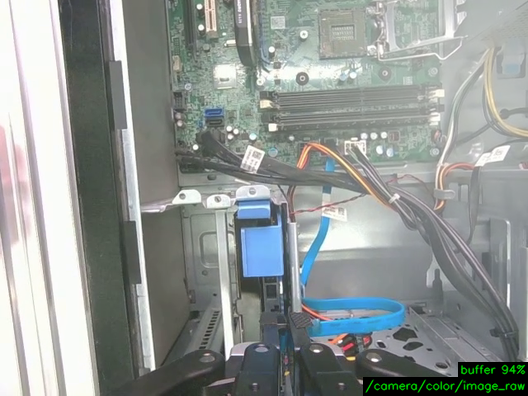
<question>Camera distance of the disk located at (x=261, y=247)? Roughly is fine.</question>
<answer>171 millimeters</answer>
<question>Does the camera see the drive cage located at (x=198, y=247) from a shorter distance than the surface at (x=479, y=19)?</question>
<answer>nope</answer>
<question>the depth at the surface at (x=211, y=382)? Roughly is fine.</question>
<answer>101 millimeters</answer>
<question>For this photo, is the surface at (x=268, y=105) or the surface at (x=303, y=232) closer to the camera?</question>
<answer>the surface at (x=268, y=105)</answer>
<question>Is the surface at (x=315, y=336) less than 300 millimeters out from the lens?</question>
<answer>yep</answer>
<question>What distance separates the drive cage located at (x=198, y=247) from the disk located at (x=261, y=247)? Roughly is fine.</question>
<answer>170 millimeters</answer>
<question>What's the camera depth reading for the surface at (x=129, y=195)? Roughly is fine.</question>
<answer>160 millimeters</answer>
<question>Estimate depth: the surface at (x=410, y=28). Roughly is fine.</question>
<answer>293 millimeters</answer>
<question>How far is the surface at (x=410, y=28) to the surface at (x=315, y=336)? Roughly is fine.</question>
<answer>281 millimeters</answer>
